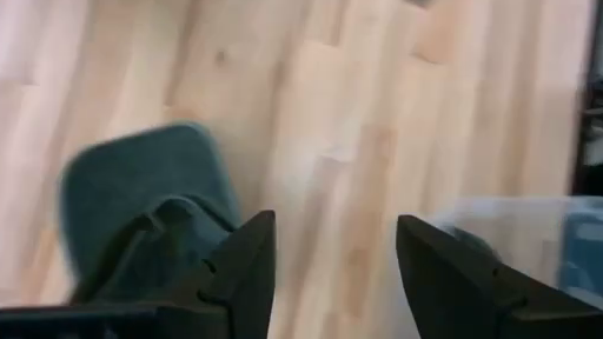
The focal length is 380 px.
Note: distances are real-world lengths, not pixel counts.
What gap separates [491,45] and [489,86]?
0.174ft

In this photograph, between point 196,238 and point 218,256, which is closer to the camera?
point 218,256

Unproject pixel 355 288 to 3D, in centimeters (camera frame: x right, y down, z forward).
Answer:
(6.0, 13.4, 43.0)

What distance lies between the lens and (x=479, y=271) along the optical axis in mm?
72

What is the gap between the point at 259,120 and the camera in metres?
0.43

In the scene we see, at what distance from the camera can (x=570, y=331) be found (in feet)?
0.15

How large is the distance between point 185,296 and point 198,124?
37.3 centimetres

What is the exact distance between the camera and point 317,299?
0.42 meters

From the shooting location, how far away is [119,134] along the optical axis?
0.41 metres

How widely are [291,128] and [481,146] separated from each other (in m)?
0.23

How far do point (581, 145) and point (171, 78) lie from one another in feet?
1.67

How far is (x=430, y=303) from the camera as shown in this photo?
0.09m

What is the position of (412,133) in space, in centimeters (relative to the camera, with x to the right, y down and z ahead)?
(13.2, -4.3, 44.8)

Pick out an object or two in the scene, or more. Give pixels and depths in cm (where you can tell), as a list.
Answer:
- hat (152, 200): 38.9 cm
- clear bin (563, 247)

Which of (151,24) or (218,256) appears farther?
(151,24)

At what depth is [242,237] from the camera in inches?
3.50

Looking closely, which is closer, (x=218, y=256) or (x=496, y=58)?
(x=218, y=256)

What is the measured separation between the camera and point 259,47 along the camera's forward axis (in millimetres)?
430
